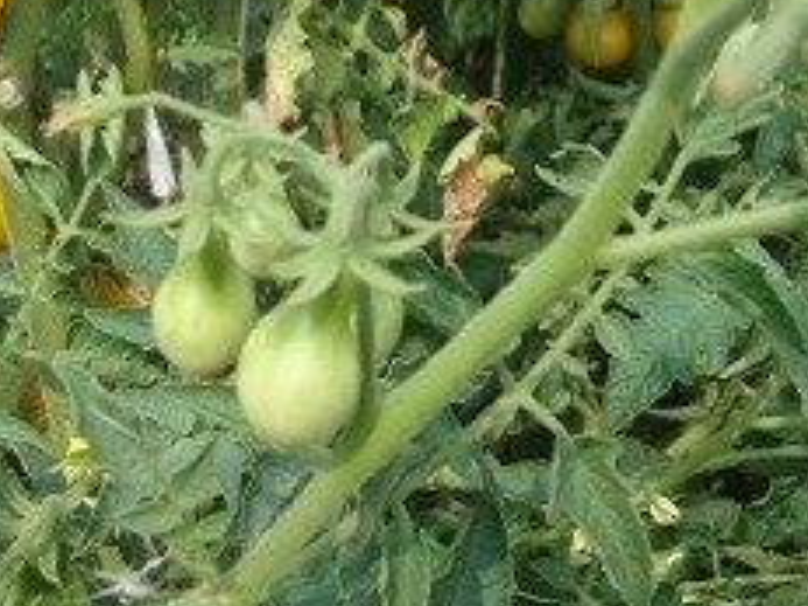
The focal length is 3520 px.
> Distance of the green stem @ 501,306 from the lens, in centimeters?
Around 82.8 cm
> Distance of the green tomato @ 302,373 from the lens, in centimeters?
Around 82.0 cm
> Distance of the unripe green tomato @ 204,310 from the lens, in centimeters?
Around 86.9 cm
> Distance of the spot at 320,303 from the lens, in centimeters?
Around 82.1 cm
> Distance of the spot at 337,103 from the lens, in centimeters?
Around 126.8 cm
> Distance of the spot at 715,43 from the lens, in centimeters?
Around 76.8 cm
